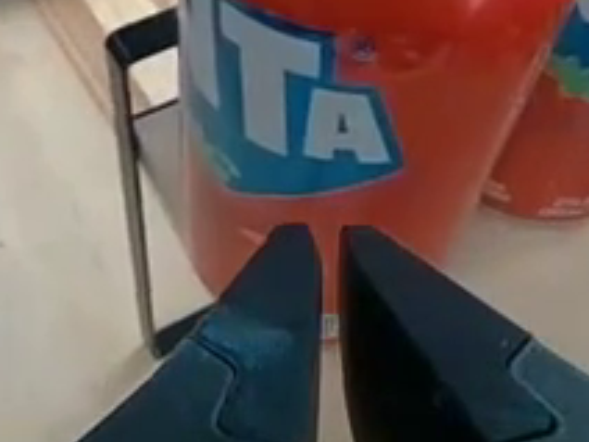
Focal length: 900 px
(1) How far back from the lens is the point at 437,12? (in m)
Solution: Maybe 0.119m.
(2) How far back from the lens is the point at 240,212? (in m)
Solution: Maybe 0.170m.
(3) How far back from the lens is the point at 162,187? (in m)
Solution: Maybe 0.239m.
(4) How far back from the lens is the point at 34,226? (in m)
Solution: Maybe 0.388m.
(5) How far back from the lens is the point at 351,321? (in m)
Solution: Maybe 0.100m.
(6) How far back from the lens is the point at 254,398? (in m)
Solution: Maybe 0.067m.
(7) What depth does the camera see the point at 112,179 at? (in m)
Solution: Estimated at 0.403m.
